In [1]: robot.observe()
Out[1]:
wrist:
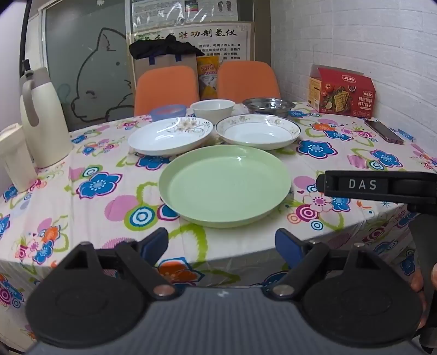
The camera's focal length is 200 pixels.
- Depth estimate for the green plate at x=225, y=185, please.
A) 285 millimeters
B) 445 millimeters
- A)
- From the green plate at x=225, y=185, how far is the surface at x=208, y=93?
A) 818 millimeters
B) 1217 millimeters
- B)
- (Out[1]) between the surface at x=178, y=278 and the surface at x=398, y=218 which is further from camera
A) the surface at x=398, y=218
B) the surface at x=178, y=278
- A)
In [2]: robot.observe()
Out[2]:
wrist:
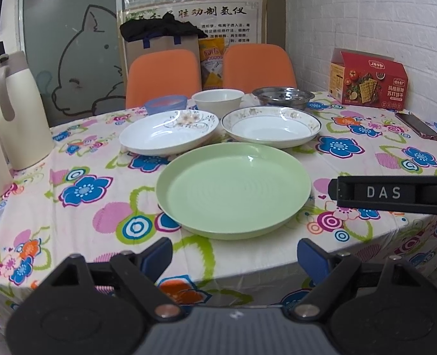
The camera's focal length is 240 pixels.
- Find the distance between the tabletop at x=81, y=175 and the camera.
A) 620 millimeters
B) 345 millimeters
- B)
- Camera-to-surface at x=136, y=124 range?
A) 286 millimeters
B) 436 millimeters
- B)
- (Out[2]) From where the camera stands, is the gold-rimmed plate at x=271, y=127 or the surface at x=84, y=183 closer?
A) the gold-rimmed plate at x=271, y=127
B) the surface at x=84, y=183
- B)
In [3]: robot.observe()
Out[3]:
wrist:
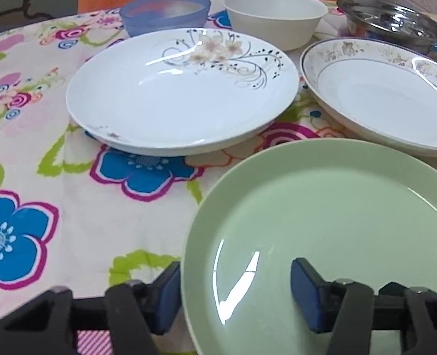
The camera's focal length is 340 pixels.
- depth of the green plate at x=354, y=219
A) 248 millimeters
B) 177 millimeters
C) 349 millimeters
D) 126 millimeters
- B)
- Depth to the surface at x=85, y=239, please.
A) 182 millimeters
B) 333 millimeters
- A)
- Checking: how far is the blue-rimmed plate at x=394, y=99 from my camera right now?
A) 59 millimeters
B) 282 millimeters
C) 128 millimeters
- B)
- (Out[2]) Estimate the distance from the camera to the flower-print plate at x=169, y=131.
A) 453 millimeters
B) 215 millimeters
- A)
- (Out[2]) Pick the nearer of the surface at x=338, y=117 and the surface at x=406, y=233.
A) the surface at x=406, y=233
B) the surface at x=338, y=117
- A)
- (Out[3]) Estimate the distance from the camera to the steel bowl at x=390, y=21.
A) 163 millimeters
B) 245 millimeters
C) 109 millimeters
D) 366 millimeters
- D)
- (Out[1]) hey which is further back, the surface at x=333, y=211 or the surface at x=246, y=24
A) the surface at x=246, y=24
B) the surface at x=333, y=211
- A)
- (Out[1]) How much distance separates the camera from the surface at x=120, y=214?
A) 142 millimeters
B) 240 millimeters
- B)
